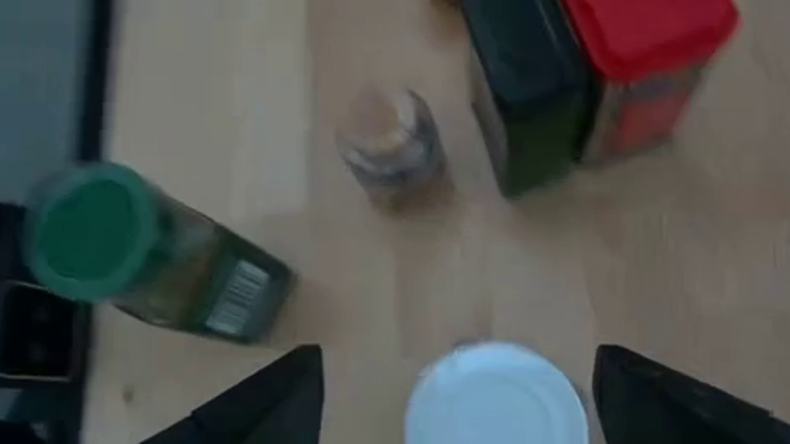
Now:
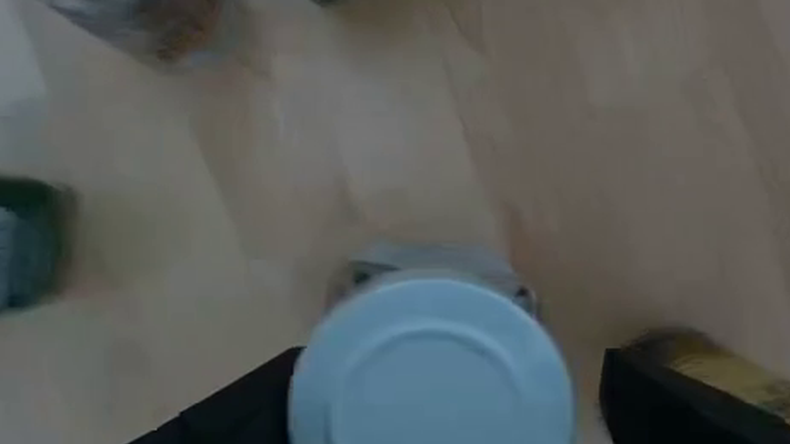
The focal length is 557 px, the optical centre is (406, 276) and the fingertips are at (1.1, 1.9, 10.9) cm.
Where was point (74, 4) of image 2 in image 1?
[359, 162]
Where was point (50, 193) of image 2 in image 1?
[288, 274]
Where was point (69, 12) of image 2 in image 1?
[354, 166]
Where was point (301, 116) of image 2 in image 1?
[471, 266]
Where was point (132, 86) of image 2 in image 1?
[363, 218]
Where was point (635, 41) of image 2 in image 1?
[739, 275]
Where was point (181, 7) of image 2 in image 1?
[420, 181]
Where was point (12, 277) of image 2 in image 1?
[251, 320]
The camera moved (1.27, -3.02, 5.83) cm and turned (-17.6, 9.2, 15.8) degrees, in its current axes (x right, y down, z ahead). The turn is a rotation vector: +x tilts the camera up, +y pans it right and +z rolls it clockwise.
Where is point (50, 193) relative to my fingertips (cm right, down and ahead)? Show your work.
Match in image 1: (288, 274)
Lens distortion: small
Without the rotation = (288, 274) rotated by (17.6, -9.2, -15.8) degrees = (163, 144)
Disparity in x = 163 − 50 = 113 px
Pixels from centre = 163 − 406 = -243 px
Depth = (focal length × move right − pixels from centre × move ahead) ÷ disparity = (557 × 1.27 − (-243) × 5.83) ÷ 113 = (707.39 − (-1416.69)) ÷ 113 = 2124.08 ÷ 113 = 18.8 cm
Right of the camera ≈ -12.2 cm
Down from the camera ≈ -2.8 cm
From the fingertips = (right, down, depth) − fingertips = (-12.2, -2.8, 18.8) − (1.1, 1.9, 10.9) = (-13.3, -4.7, 7.9) cm
If I closed now, would that point be between the fingertips? no
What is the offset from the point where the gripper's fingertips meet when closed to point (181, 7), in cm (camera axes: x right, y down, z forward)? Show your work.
Match in image 1: (420, 181)
Lens distortion: small
Without the rotation = (420, 181) rotated by (17.6, -9.2, -15.8) degrees = (272, 1)
Disparity in x = 272 − 181 = 91 px
Pixels from centre = 272 − 406 = -134 px
Depth = (focal length × move right − pixels from centre × move ahead) ÷ disparity = (557 × 1.27 − (-134) × 5.83) ÷ 91 = (707.39 − (-781.22)) ÷ 91 = 1488.61 ÷ 91 = 16.4 cm
Right of the camera = (x − centre x) × depth ÷ focal length = (181 − 406) × 16.4 ÷ 557 = -6.6 cm
Down from the camera = (y − centre y) × depth ÷ focal length = (7 − 276) × 16.4 ÷ 557 = -7.9 cm
From the fingertips = (right, down, depth) − fingertips = (-6.6, -7.9, 16.4) − (1.1, 1.9, 10.9) = (-7.7, -9.8, 5.5) cm
If I closed now, would that point be between the fingertips? no
